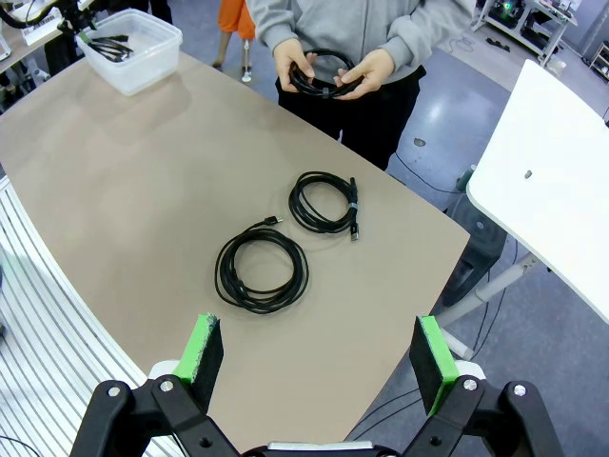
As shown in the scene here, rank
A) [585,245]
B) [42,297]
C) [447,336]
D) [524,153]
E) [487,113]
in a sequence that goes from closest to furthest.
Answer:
[42,297] < [585,245] < [524,153] < [447,336] < [487,113]

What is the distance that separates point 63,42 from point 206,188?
216.5cm

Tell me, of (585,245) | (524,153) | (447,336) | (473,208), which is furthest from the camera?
(447,336)

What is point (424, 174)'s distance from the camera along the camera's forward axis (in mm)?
1953

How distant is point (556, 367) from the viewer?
4.675ft

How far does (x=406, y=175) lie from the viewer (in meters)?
1.926

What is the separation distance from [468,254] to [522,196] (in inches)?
22.28

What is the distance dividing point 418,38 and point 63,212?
0.808 m

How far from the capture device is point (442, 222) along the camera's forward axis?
2.207 feet

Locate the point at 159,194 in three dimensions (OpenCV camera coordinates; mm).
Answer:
(-281, -80, 621)

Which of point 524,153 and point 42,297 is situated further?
point 524,153

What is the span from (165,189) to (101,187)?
14.5 cm

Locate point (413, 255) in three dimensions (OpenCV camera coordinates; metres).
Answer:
(0.204, 0.037, 0.626)

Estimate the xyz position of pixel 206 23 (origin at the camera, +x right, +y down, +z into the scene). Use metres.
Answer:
(-0.893, -1.934, 2.634)

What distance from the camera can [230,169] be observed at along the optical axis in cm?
66.9

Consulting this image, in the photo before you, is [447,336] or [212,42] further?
[212,42]

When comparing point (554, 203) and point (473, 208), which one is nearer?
point (554, 203)

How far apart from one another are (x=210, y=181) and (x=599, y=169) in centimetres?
128.6

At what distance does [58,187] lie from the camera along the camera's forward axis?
1.970ft

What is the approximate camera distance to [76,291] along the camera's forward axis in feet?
1.655

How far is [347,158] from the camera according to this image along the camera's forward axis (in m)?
0.722

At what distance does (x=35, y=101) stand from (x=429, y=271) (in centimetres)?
111.9

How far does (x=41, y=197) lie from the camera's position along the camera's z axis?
583mm
